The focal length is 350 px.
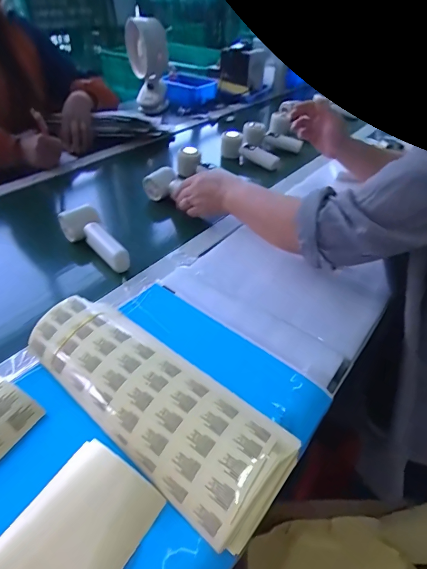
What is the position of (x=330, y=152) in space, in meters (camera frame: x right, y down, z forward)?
(0.262, -0.297, 0.794)

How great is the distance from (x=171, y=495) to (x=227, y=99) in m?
1.372

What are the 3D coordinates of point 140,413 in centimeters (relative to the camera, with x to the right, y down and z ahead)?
(-7.3, 12.9, 35.3)

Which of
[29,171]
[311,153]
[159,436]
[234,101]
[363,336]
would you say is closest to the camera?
[159,436]

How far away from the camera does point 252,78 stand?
1.418 meters

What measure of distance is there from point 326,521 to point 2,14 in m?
1.596

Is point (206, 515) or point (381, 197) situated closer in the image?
point (206, 515)

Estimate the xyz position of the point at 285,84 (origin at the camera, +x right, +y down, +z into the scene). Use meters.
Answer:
(0.320, -0.890, 1.572)

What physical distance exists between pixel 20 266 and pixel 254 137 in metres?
0.908

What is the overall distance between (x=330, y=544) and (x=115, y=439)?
0.632 meters

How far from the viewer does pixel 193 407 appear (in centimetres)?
35.2

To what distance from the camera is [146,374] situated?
0.375 m

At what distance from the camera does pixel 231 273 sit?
55.7 centimetres

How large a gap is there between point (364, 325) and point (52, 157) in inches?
34.34

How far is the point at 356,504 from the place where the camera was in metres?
0.767

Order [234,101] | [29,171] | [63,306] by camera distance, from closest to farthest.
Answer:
[63,306] → [29,171] → [234,101]

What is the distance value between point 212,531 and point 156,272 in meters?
0.371

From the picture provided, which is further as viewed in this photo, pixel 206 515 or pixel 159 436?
pixel 159 436

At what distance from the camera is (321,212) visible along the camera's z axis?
1.655 feet

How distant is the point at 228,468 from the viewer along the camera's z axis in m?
0.312

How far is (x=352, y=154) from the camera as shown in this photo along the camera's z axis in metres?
0.822

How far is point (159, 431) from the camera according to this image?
1.104 ft

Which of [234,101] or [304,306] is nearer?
[304,306]
